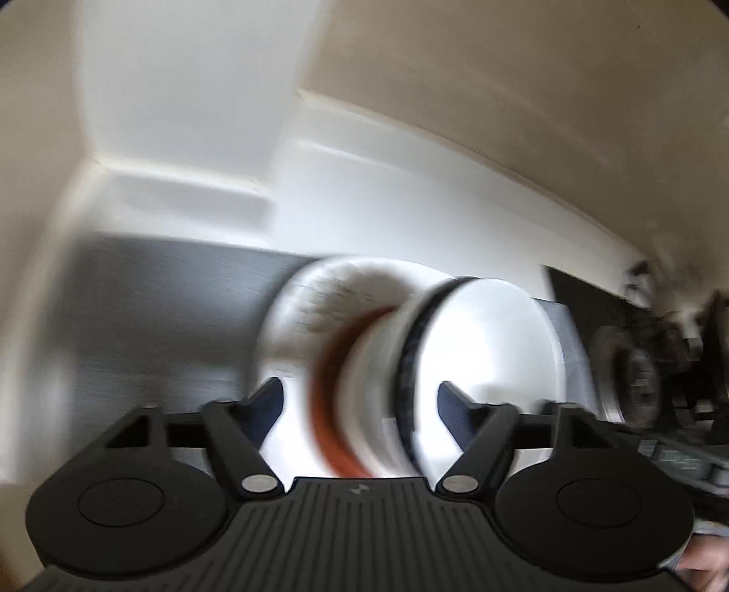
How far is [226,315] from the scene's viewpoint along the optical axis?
23.5cm

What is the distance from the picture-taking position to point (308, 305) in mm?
235

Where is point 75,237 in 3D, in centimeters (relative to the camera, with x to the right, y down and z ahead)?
(-19.6, -4.7, 17.0)

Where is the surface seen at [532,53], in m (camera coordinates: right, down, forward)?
(0.171, -0.252, 0.238)

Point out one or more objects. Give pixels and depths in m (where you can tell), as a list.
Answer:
- white floral plate (310, 314): 0.235 m
- dark blue band (407, 365)
- grey liner (160, 314): 0.213 m
- brown plate (329, 412): 0.221 m

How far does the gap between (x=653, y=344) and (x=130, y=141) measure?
2.796 ft

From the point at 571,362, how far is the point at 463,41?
377mm

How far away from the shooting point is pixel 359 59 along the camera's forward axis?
271mm

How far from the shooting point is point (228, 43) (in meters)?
0.14

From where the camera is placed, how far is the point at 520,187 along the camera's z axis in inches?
15.76

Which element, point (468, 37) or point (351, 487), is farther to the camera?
point (468, 37)

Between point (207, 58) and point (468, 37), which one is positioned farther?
point (468, 37)

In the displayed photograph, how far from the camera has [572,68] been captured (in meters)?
0.24

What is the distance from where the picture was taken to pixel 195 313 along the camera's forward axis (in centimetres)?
22.5

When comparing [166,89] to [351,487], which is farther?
[166,89]

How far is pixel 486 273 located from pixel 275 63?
0.30m

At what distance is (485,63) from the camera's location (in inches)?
10.31

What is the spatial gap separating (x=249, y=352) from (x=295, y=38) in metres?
0.21
